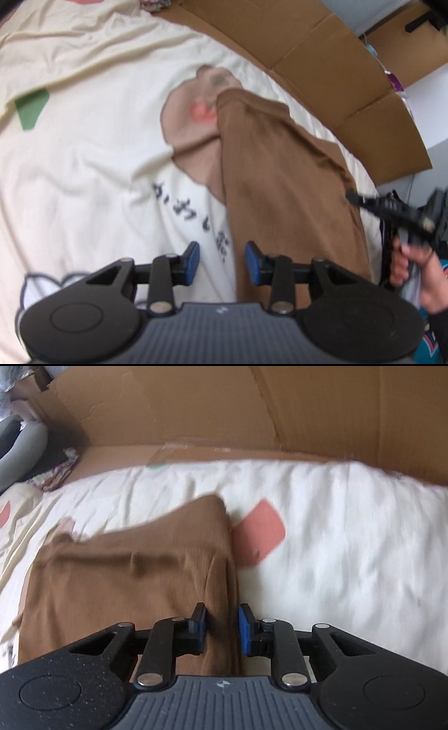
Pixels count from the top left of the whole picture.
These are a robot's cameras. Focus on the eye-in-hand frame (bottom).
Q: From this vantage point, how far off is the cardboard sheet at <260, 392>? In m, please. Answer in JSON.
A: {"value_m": 0.225}
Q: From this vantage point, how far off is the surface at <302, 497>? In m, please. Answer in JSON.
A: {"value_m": 0.217}
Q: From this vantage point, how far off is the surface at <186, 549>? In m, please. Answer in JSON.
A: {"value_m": 0.176}
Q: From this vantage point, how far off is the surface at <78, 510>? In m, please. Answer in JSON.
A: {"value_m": 0.343}
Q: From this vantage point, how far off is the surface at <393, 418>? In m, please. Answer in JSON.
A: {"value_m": 0.163}
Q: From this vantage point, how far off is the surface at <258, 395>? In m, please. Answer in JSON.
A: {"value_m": 0.230}
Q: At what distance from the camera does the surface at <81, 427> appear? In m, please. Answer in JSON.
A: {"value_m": 0.508}
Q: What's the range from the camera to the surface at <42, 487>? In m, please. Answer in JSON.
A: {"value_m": 0.464}
